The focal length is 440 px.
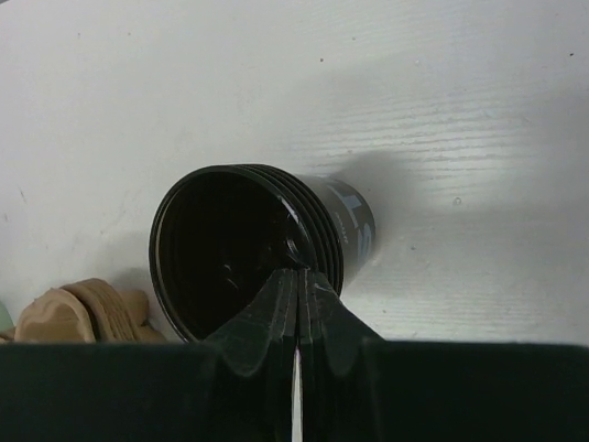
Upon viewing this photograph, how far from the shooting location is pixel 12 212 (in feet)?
1.494

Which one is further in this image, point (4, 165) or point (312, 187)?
point (4, 165)

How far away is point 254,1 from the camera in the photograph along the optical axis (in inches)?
11.30

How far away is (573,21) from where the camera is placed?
0.207 m

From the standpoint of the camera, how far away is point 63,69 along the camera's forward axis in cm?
38.7

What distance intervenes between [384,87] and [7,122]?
39.2 cm

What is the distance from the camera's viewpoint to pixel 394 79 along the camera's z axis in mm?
253

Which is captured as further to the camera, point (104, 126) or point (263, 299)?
point (104, 126)

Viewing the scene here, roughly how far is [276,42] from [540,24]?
15.6cm

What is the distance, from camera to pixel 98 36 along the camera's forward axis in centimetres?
36.0

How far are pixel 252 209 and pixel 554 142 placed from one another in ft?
0.524

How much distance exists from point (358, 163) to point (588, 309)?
0.148 m

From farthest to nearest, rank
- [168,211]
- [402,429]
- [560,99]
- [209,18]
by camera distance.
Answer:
[209,18]
[560,99]
[168,211]
[402,429]

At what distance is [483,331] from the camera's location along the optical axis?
0.827ft

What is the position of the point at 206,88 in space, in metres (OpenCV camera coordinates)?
(-0.065, -0.098, 0.317)

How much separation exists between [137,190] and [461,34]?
0.272m

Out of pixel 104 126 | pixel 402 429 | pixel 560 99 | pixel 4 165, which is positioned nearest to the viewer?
pixel 402 429

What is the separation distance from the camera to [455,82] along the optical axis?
0.237m

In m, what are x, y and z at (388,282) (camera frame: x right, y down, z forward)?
(0.059, 0.039, 0.275)

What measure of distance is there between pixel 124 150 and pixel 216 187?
0.666 ft

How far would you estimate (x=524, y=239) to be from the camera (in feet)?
0.768

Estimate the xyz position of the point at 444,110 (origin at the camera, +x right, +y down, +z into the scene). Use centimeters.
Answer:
(8.5, -6.3, 24.3)

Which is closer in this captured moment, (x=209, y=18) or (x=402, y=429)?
(x=402, y=429)
